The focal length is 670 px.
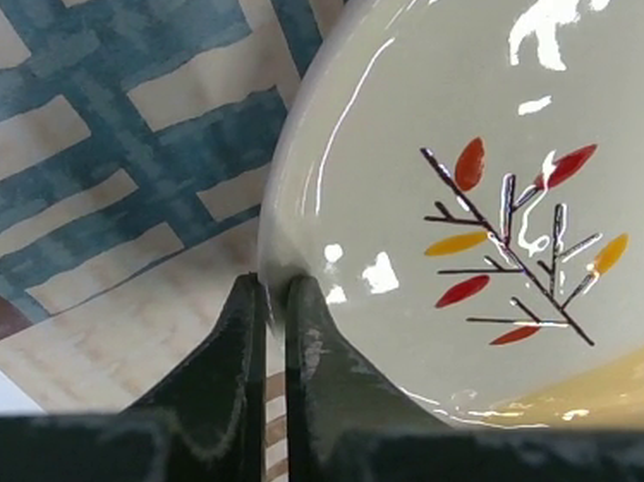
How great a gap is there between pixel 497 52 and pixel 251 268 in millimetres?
69

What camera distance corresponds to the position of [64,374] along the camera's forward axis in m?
0.161

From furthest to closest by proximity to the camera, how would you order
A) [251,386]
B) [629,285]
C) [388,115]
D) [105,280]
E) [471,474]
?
[629,285], [105,280], [388,115], [251,386], [471,474]

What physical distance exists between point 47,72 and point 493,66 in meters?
0.073

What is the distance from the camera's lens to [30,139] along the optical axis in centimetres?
11.1

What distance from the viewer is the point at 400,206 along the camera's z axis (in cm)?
13.3

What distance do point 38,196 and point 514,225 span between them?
9.6 centimetres

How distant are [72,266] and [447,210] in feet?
0.253

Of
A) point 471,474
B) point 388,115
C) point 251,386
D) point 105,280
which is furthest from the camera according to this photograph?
point 105,280

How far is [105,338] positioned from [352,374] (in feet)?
0.273

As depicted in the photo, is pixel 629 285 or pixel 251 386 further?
pixel 629 285

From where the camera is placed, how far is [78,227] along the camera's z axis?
0.419 feet

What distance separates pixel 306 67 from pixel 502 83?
0.034 meters

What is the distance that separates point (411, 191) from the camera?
13.0 centimetres

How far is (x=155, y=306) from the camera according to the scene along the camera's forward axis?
15.0 centimetres

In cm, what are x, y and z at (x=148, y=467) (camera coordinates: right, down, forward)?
(-0.8, 1.1, 3.3)

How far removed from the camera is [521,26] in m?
0.107

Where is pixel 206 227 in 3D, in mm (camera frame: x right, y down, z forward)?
(-23, -3, 135)

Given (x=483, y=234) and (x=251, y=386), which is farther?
(x=483, y=234)

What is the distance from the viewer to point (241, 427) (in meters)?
0.071

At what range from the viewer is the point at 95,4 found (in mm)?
96

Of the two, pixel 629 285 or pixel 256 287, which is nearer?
pixel 256 287

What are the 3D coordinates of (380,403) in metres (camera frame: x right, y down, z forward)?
(0.007, 0.019, 0.081)
